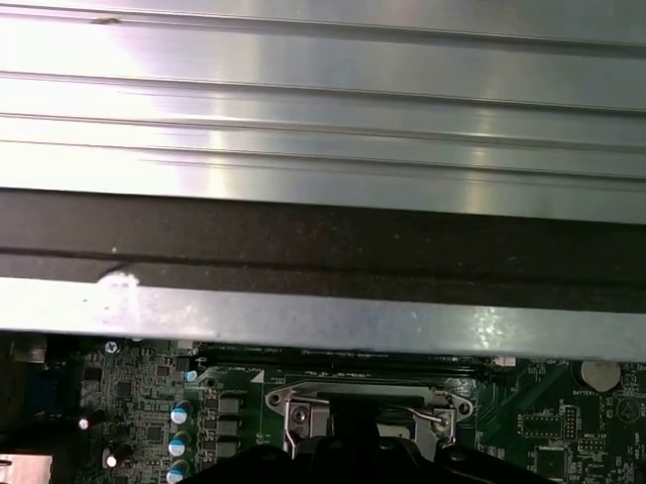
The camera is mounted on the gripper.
Is pixel column 290, row 196 nearer the camera than pixel column 152, row 412, or is it the reverse? Pixel column 152, row 412.
Give the depth of pixel column 92, row 31 relative to the camera. Answer in inches. No need to be exact. 9 inches.
Tell me if pixel column 617, row 47 is beyond 20 inches from the camera. Nope.
At what distance from the camera does pixel column 110, row 367 appear in inches? No need to be exact. 8 inches.
